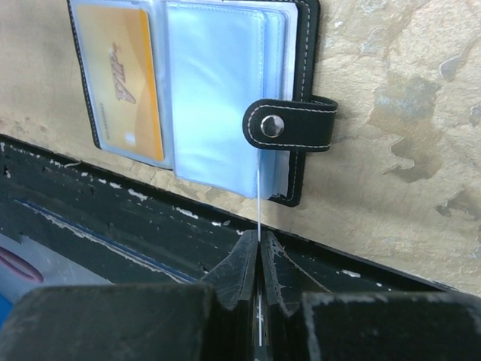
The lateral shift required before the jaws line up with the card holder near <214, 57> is 22 millimeters left.
